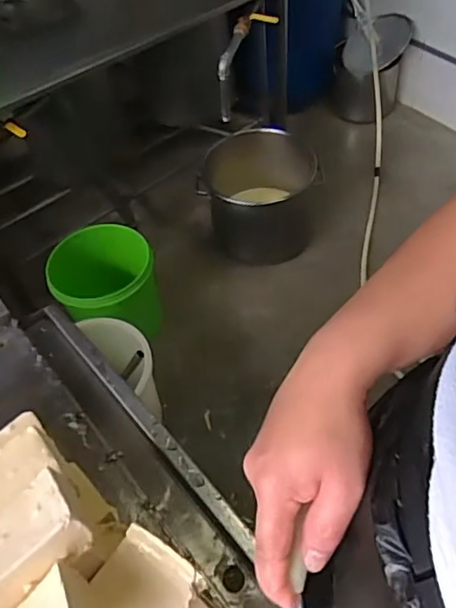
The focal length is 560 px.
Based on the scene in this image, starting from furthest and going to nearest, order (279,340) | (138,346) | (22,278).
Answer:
(22,278) → (279,340) → (138,346)

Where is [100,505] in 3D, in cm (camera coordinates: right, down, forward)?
(-13.6, 21.5, 62.5)

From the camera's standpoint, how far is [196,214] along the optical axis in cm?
207.6

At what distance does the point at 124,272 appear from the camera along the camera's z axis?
169.2cm

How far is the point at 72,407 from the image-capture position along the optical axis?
28.92 inches

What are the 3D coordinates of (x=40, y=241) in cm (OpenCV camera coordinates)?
(-67.4, -22.8, 202.0)

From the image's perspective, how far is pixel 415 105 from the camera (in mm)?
2240

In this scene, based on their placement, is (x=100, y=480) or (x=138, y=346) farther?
(x=138, y=346)

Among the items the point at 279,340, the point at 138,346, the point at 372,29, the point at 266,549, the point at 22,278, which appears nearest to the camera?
the point at 266,549

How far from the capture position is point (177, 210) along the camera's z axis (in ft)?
6.729

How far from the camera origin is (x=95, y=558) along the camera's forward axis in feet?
1.801

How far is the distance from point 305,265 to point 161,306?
49.4 centimetres

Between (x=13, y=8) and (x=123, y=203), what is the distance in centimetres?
69.9

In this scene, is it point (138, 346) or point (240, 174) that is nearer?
point (138, 346)

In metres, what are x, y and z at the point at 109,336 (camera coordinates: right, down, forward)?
(-0.299, 0.079, 1.438)

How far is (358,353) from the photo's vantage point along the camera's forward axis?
39.0cm

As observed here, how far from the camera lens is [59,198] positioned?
1.935 metres

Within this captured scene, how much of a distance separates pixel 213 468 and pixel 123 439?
29.39 inches

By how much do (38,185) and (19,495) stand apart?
1633mm

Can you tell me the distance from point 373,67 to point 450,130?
440 millimetres

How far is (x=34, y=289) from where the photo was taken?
77.69 inches

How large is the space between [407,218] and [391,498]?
1.759 meters
